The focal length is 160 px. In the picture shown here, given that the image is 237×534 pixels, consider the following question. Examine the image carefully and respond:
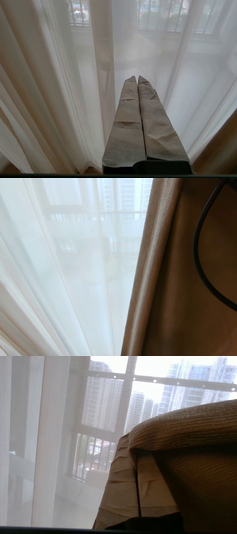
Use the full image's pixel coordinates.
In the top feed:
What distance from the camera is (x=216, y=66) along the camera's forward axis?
400 millimetres

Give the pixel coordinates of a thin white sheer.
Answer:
(39,86)

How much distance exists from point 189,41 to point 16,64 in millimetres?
431

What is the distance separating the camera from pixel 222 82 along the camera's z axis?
421 millimetres

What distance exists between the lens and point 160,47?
15.67 inches

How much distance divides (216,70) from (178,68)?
9.4 cm

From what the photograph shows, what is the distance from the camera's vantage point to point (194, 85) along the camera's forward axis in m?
0.44

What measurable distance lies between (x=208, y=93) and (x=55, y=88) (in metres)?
0.44

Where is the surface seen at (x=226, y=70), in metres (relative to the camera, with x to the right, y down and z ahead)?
(0.276, -0.047, 0.401)

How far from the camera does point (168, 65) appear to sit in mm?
422

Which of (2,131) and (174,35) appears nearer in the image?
(174,35)

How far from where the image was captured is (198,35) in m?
0.36

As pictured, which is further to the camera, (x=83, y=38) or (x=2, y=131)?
(x=2, y=131)

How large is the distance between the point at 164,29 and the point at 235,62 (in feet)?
0.65

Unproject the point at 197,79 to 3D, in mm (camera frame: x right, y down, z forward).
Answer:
(215, -26, 428)

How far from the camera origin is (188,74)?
1.395ft

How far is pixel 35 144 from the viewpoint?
0.63m
